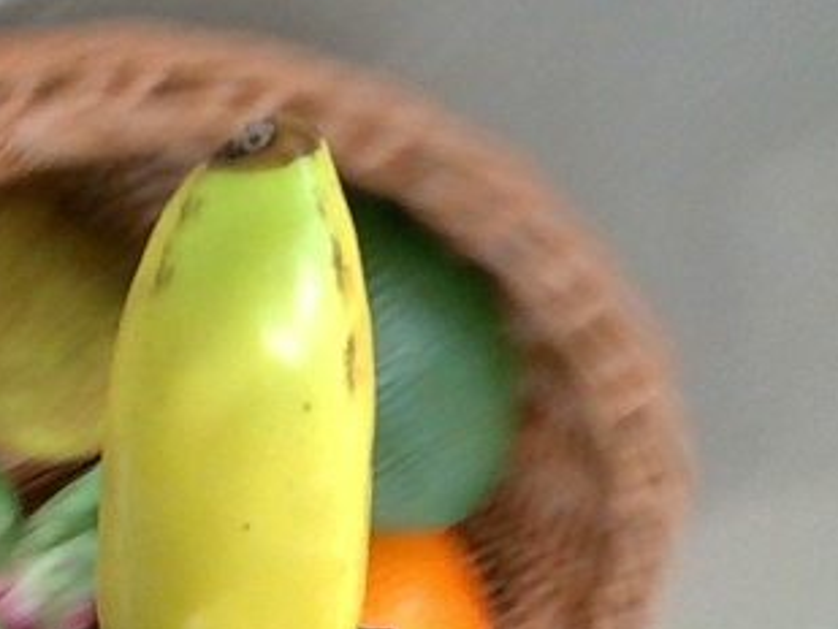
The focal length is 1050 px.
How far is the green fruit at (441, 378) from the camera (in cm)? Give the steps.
True size ≈ 6.5 cm
Endpoints: (430, 231), (452, 523)
Apparent size = sqrt((452 - 430)^2 + (523 - 231)^2) = 293 px
Distance from the camera = focal length * true size / apparent size = 1050 * 6.5 / 293 = 23.3 cm
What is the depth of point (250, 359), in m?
0.12
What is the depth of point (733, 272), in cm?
28.5
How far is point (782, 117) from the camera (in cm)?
26.7
